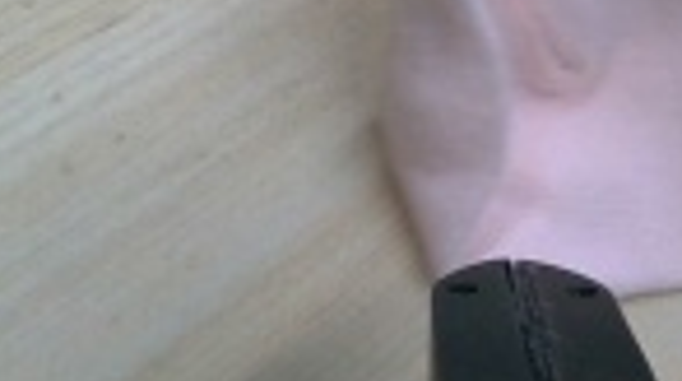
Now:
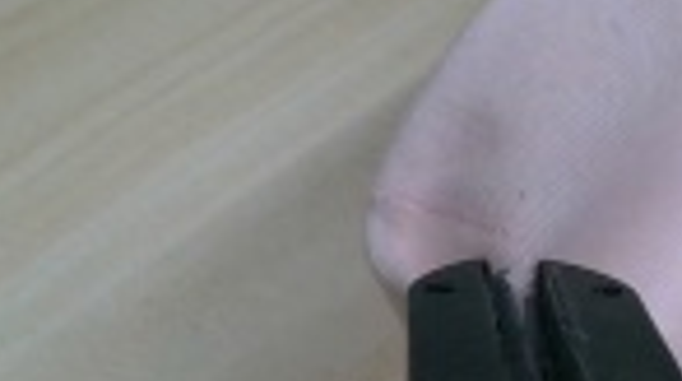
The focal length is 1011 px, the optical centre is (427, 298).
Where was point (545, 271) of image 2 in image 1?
moved
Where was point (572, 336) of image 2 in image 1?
on the gripper
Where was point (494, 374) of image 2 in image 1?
on the gripper
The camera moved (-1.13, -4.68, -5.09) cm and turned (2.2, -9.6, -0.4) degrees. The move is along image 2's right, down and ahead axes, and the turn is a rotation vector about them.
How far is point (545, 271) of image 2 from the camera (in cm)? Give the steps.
Match in image 1: it moved, so can't triangulate
Depth ≈ 10.7 cm
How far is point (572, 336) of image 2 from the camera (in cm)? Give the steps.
Match in image 1: it moves with the camera, so can't triangulate
Depth ≈ 9.2 cm
